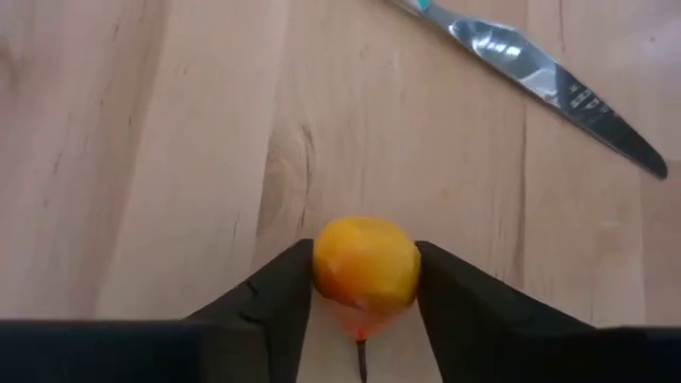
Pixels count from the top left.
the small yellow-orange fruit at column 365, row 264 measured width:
3.1 centimeters
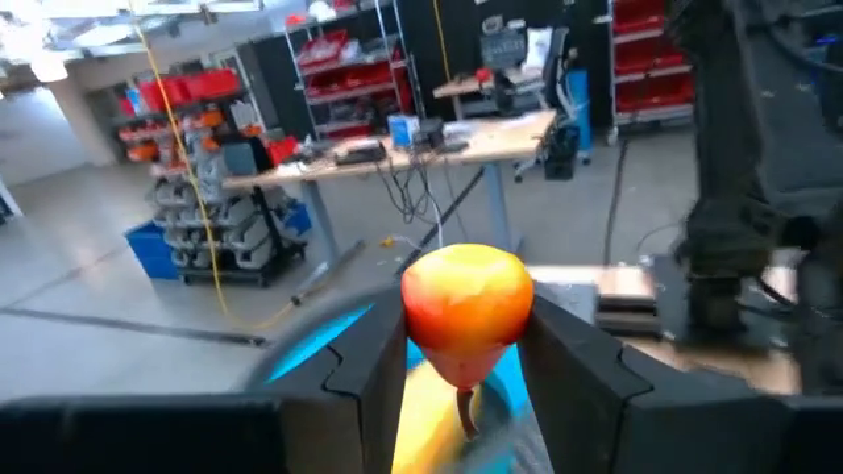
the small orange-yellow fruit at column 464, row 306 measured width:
3.0 centimeters
